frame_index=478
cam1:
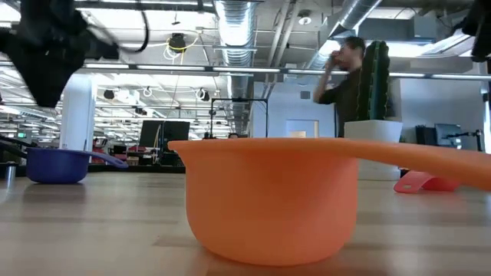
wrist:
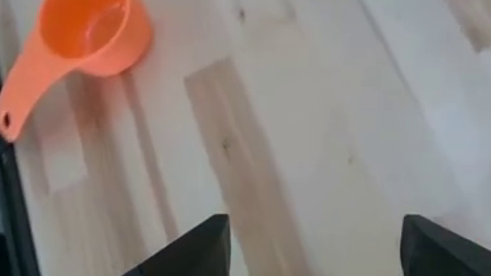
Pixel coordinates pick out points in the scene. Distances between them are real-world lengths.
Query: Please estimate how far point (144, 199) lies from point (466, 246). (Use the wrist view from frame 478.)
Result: 23.7 cm
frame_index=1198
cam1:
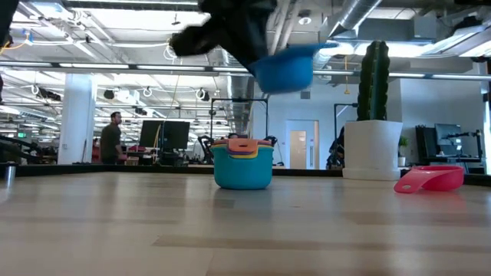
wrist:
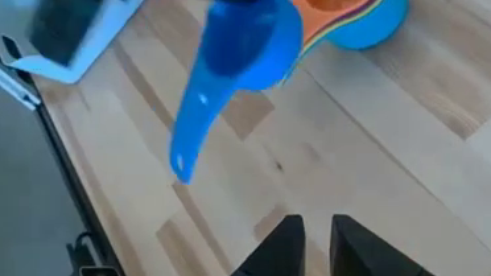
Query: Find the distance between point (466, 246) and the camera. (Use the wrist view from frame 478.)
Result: 8.2 cm
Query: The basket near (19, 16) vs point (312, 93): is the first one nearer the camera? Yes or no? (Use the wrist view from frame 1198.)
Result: no
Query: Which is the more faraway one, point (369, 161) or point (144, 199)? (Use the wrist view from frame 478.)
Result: point (144, 199)
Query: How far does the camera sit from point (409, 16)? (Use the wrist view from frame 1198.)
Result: 35.9 cm
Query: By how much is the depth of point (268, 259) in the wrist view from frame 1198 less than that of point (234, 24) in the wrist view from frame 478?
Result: 22.8 cm
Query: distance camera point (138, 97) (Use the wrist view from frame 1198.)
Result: 51.4 cm
